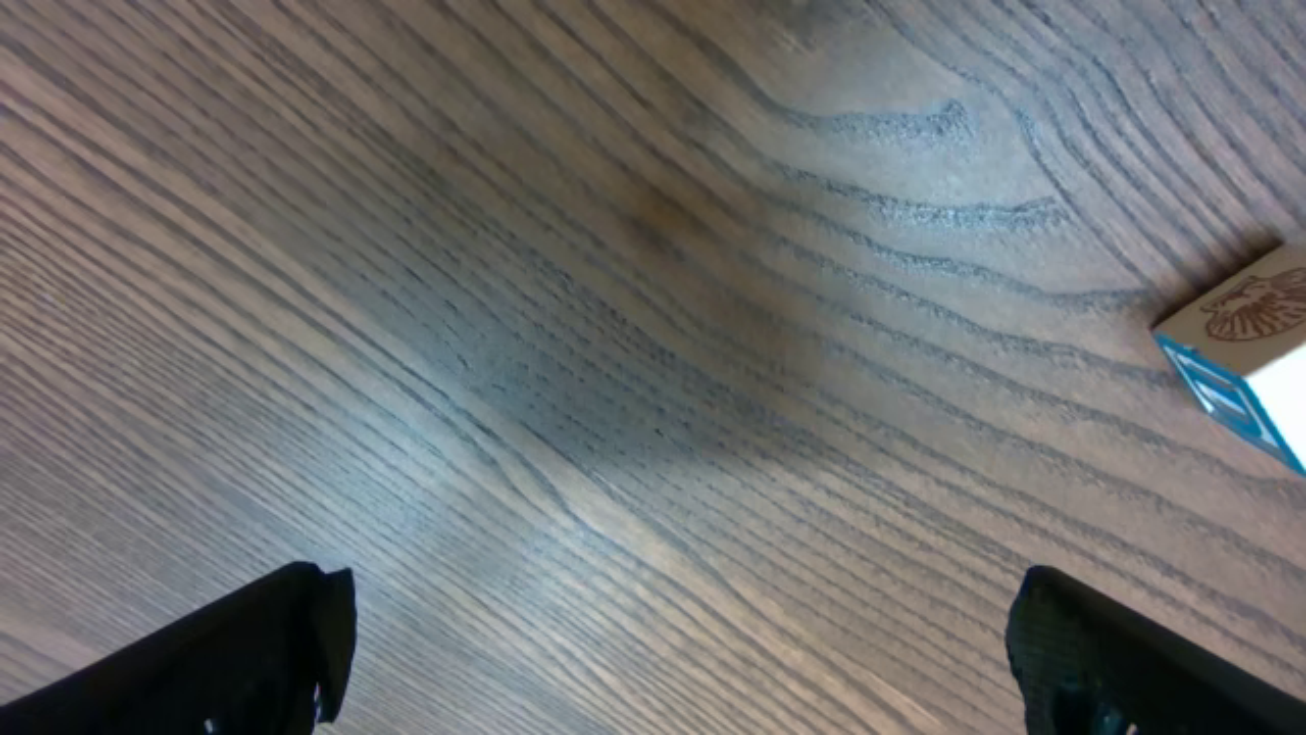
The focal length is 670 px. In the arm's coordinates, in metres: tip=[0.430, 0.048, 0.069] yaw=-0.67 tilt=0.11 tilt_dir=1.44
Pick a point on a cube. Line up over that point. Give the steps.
Cube: at (1231, 339)
Spot straight below the gripper: (667, 398)
Error right in the picture ≈ 0.111 m
Error up in the picture ≈ 0.026 m
Picture right, in the arm's axes = (cos(yaw), sin(yaw)) = (cos(-0.67), sin(-0.67)) = (0.784, -0.621)
Picture up, in the arm's axes = (-sin(yaw), cos(yaw)) = (0.621, 0.784)
Move = error right · picture right + error up · picture up = 0.111 · (0.784, -0.621) + 0.026 · (0.621, 0.784) = (0.103, -0.049) m
Target = tip + move = (0.430, 0.048) + (0.103, -0.049) = (0.533, -0.001) m
Distance to move = √(0.103² + (-0.049)²) = 0.114 m
Lined up already (within 0.02 m)? 0.114 ≥ 0.02, so no
